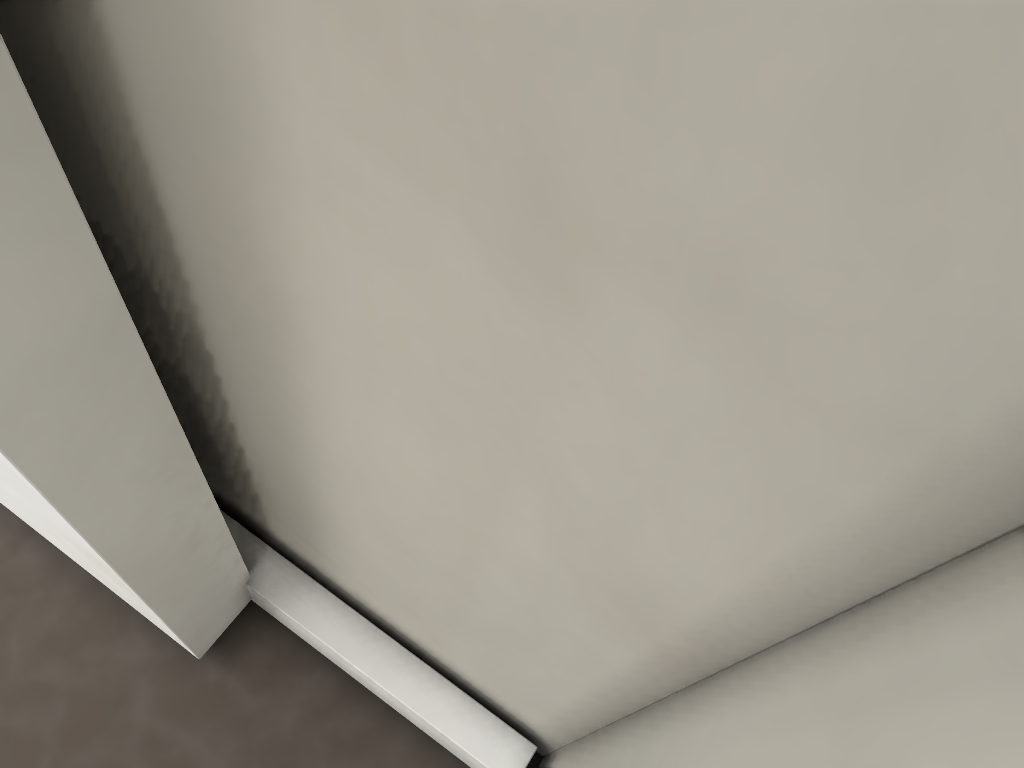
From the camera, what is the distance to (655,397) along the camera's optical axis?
13.12 inches

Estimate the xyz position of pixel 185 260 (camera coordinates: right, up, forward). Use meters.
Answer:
(-0.202, 0.077, 0.519)

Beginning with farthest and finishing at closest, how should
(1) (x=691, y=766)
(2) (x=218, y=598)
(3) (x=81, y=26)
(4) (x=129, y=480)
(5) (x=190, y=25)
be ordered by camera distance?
1. (2) (x=218, y=598)
2. (4) (x=129, y=480)
3. (1) (x=691, y=766)
4. (3) (x=81, y=26)
5. (5) (x=190, y=25)

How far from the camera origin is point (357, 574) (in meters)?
0.880

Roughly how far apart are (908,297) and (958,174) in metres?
0.042

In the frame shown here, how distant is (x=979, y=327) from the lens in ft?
0.733

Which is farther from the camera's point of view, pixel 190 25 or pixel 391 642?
pixel 391 642

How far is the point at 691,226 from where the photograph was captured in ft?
0.842

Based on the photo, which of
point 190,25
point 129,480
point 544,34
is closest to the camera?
point 544,34

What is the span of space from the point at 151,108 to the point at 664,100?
0.923ft

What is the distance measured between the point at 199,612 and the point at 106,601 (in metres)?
0.212

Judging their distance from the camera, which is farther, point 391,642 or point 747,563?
point 391,642

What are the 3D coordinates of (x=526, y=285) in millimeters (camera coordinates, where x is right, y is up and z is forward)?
(6, 39, 329)

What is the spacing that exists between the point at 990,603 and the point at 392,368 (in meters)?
0.301

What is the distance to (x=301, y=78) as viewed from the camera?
1.038ft

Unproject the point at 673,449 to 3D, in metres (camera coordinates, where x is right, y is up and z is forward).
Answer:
(0.068, -0.028, 0.353)

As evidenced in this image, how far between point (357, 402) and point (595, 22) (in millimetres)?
341

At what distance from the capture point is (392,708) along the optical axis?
3.331 ft

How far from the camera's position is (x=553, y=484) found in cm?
44.6

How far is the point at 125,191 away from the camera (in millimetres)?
495

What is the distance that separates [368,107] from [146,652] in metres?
0.904

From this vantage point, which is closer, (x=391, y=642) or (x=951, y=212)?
(x=951, y=212)

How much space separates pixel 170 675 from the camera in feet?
3.270
